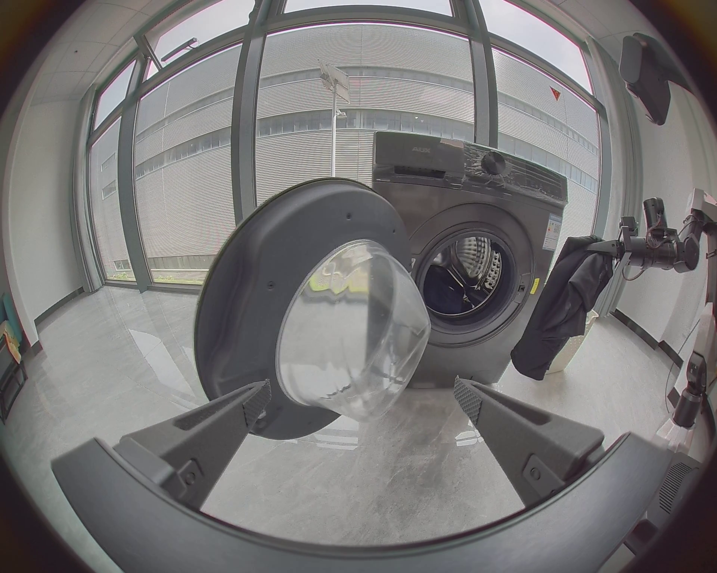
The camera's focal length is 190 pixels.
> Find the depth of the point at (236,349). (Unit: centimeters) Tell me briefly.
Depth: 16.4 centimeters.
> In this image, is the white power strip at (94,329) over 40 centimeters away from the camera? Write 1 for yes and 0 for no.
I can't tell, because I don't see any white power strip.
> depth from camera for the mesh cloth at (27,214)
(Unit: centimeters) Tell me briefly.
This photo doesn't show any mesh cloth.
